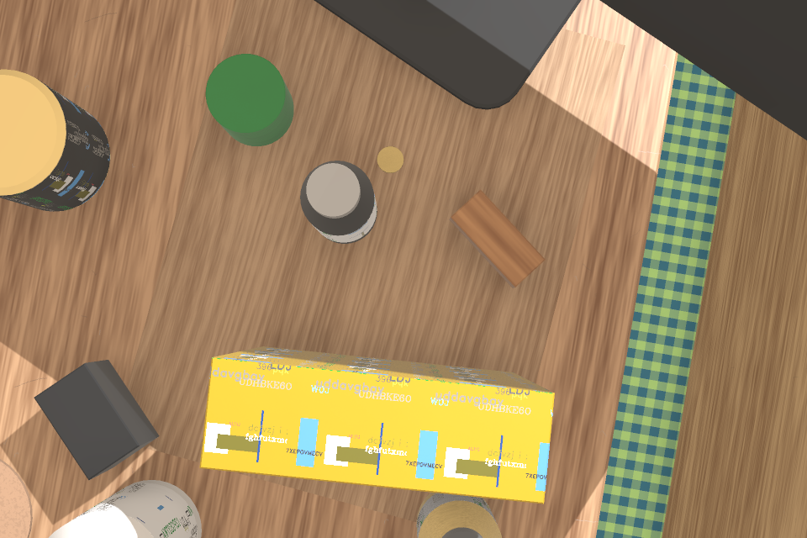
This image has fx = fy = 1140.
<question>What distance separates the block at (497, 239) from the camera? No need to be exact.</question>
<answer>746 millimeters</answer>
<question>I want to know how far point (539, 293) is from the camera. No need to be exact.</question>
<answer>767 millimeters</answer>
<question>Depth to the cylinder at (250, 99), please. No need to be exact.</question>
<answer>714 millimeters</answer>
<question>Depth of the coin at (390, 160) from the viewer? No need to be exact.</question>
<answer>768 millimeters</answer>
